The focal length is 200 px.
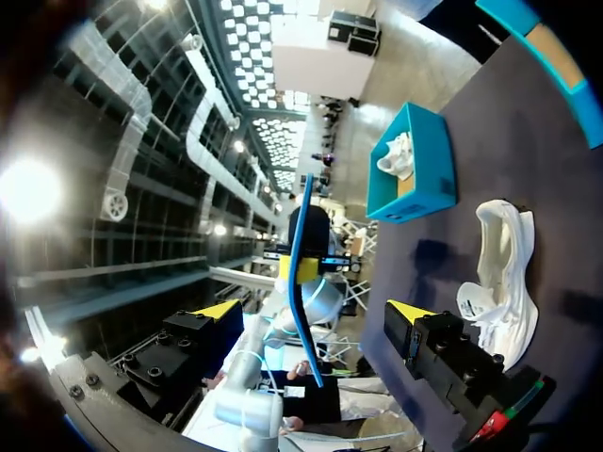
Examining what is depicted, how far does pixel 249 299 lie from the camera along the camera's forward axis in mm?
6953

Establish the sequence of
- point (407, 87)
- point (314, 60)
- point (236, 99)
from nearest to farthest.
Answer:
point (407, 87), point (314, 60), point (236, 99)

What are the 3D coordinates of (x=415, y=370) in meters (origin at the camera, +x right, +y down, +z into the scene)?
(0.046, 0.063, 0.065)

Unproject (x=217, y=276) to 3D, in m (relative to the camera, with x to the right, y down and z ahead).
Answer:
(-3.436, 1.581, 6.283)

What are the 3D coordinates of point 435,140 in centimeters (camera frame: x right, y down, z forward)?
(33.5, -25.2, 43.4)

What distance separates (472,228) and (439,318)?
0.424 m

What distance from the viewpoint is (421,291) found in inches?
20.81

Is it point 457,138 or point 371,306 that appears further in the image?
point 371,306

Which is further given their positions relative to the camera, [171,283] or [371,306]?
[171,283]

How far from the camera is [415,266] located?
1.963 ft

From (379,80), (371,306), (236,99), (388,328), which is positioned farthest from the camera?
(236,99)

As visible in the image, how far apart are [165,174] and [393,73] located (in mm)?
5752

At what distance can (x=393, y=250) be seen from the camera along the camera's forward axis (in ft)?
2.578

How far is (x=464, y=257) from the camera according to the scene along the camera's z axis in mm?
368

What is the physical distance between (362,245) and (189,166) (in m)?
5.352

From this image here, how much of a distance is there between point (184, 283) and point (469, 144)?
21.313 feet

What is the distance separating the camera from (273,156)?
747.7cm

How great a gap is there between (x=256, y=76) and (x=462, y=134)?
23.020 feet

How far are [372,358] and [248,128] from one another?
844.1 cm

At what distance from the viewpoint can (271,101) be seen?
615.9 centimetres

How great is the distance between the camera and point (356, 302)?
11.067 feet

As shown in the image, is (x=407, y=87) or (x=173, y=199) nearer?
(x=407, y=87)

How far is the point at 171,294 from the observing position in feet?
14.521
